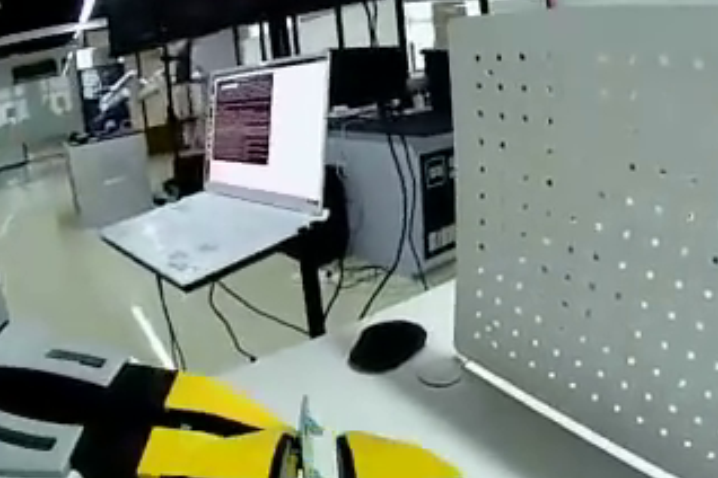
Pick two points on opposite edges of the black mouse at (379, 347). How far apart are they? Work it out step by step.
Physical size ≈ 9.4 cm
Edges: (351, 351), (428, 342)
Size in pixels = √((428 − 351)² + (351 − 342)²) = 78 px
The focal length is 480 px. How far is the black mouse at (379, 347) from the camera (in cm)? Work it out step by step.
Distance from the camera = focal length × physical size / size in pixels = 480 × 9.4 / 78 = 57.8 cm
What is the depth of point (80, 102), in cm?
530.7
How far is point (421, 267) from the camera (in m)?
2.557
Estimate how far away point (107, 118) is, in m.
4.275
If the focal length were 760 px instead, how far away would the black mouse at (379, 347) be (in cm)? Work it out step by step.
Distance from the camera = focal length × physical size / size in pixels = 760 × 9.4 / 78 = 91.6 cm
